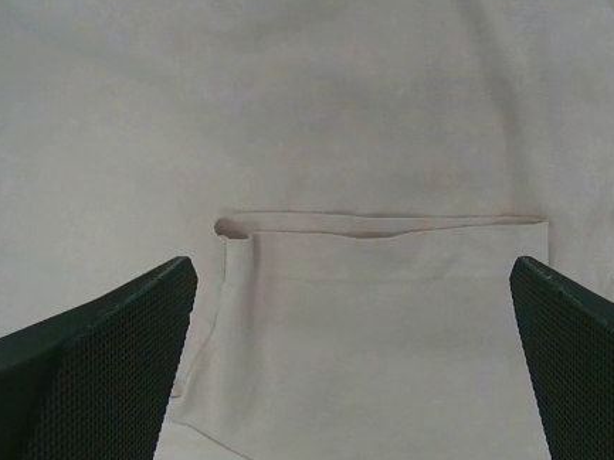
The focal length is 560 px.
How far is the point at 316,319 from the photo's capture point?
28.6 centimetres

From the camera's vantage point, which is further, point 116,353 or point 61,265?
point 61,265

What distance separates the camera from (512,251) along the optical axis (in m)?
0.253

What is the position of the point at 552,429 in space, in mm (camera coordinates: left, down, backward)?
(-52, 43, -116)

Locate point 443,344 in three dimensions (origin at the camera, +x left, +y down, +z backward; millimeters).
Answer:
(-68, 57, -274)

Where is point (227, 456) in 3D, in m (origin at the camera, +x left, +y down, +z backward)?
(0.044, 0.126, -0.323)

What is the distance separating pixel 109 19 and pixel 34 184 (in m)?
0.097

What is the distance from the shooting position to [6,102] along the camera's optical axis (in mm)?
293

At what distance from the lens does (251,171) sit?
0.273m

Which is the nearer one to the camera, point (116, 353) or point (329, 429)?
point (116, 353)

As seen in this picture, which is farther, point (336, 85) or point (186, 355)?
point (186, 355)

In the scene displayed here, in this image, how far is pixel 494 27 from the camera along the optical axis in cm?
22.8

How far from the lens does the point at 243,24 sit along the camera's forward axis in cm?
25.4

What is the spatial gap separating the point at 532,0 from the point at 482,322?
14.9 cm

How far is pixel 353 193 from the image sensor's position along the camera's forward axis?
26.3 cm

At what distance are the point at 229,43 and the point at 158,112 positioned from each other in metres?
0.050

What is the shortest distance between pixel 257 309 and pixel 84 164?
0.378 ft

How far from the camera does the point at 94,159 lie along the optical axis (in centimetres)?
29.1

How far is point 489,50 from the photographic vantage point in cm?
23.1

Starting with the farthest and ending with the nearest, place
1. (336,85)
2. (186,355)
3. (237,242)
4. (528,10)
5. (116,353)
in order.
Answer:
(186,355) > (237,242) > (336,85) > (528,10) > (116,353)

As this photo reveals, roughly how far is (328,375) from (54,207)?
6.64 inches

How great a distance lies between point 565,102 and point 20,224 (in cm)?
28.2

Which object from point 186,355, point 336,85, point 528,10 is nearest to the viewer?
point 528,10
